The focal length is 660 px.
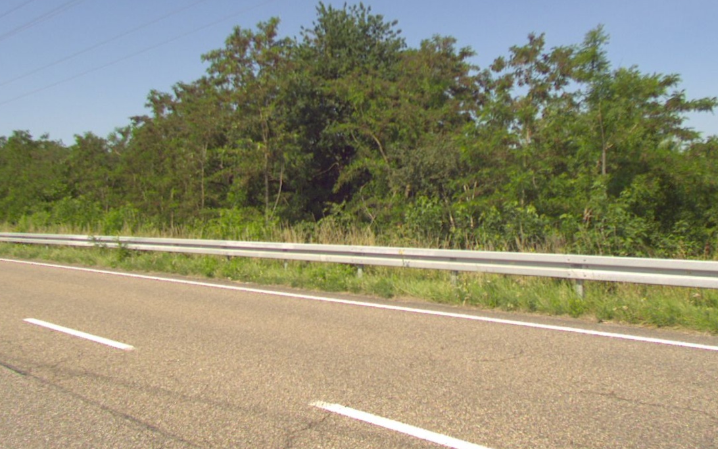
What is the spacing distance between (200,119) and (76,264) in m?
12.5

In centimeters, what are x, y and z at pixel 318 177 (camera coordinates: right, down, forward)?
(-196, -221, 3156)

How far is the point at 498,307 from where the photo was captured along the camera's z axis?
9.04 metres

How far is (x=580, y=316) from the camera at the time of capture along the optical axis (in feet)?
27.3

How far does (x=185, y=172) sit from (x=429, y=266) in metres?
22.6

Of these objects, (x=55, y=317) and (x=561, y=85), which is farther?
(x=561, y=85)

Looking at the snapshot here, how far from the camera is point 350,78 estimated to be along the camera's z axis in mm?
27121

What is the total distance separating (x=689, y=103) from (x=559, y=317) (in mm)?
11552

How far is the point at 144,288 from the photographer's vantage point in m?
12.6

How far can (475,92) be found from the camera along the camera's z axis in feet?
87.1

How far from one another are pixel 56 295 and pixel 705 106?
15.7 m

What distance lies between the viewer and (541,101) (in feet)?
55.6

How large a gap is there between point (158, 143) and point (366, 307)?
28.5m

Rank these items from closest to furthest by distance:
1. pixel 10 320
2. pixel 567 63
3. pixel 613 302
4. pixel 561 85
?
pixel 613 302 < pixel 10 320 < pixel 567 63 < pixel 561 85

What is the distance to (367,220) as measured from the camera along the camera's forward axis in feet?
91.0

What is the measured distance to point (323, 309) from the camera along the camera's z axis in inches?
375

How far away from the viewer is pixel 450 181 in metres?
20.1

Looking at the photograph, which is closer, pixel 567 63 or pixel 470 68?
pixel 567 63

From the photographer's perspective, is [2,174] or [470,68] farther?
[2,174]

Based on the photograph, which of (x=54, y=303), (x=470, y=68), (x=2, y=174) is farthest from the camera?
(x=2, y=174)

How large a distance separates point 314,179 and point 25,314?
22382mm

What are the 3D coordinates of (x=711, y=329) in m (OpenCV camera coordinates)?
(3.85, 1.11, 7.26)

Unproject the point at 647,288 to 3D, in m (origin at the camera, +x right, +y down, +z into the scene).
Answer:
(3.76, 0.80, 8.63)
